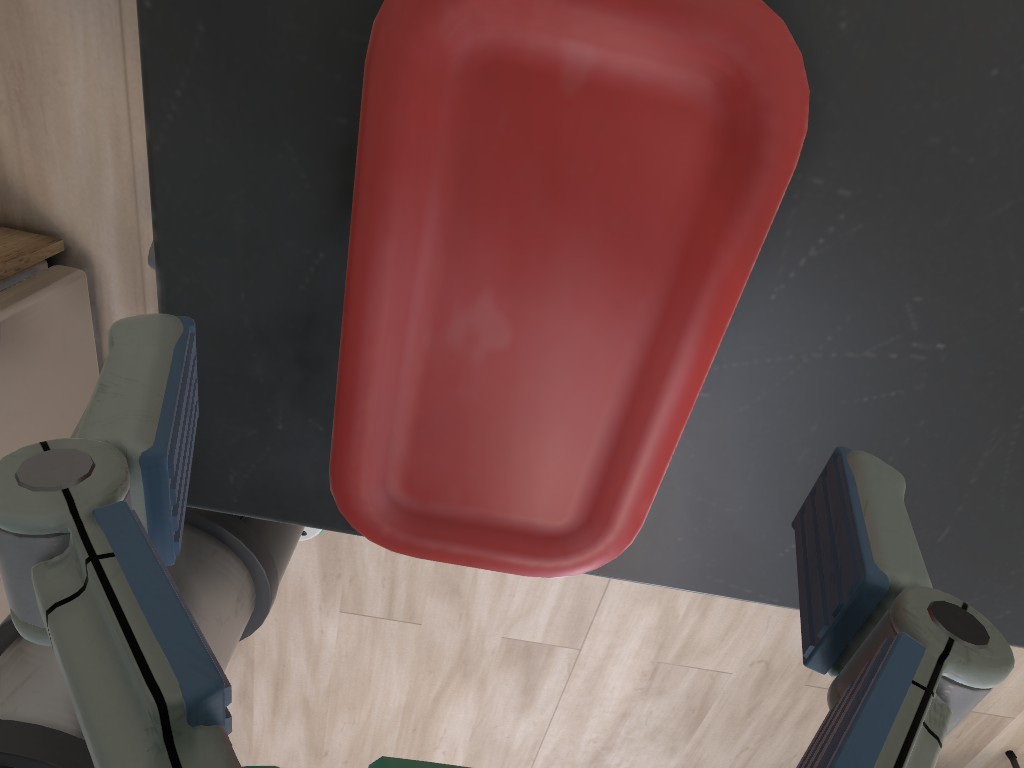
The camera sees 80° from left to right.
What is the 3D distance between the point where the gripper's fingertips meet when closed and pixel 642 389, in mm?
55

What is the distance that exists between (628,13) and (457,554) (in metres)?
0.154

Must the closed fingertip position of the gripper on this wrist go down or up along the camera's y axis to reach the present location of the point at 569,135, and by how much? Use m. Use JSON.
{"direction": "up", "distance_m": 0.065}

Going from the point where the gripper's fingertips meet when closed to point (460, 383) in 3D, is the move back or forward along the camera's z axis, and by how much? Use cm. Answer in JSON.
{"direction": "forward", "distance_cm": 4.4}

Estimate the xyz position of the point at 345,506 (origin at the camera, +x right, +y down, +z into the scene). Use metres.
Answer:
(-0.051, 0.037, 0.188)

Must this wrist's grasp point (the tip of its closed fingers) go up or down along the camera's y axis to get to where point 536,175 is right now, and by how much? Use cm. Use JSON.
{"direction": "up", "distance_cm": 5.8}

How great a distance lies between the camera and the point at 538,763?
171.1 cm

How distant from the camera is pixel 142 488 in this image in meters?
0.085

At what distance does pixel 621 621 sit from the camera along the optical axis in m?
1.421

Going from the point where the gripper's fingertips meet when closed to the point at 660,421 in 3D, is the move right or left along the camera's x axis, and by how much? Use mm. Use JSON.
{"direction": "right", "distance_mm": 40}

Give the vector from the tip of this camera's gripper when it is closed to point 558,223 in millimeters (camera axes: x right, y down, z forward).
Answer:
(10, -48, 21)

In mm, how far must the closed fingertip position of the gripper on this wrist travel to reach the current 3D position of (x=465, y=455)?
59

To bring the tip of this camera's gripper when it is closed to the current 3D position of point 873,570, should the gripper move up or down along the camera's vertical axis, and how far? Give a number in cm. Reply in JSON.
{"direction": "down", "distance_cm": 1.9}

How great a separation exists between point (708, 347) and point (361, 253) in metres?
0.091

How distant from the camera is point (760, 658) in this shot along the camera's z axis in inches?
58.19

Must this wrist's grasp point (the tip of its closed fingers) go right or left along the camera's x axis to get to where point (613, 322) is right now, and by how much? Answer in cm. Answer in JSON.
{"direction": "right", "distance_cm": 2.5}

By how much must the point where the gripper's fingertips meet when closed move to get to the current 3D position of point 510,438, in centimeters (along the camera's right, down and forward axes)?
(-0.2, 0.7, 5.2)

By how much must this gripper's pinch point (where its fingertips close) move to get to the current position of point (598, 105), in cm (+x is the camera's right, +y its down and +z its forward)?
(1.7, -7.1, 0.9)

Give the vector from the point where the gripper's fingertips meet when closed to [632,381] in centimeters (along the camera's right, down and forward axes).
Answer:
(3.2, -1.0, 4.3)
